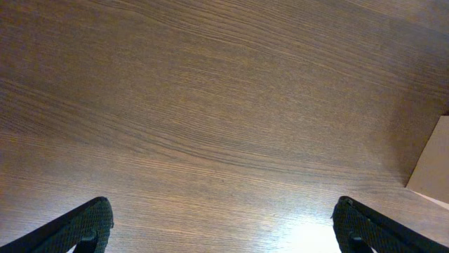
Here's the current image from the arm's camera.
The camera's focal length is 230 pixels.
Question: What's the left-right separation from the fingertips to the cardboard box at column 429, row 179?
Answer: Right: 32.2 cm.

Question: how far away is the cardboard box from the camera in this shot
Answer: 35.5 cm.

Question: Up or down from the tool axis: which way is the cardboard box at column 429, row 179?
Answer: Down.

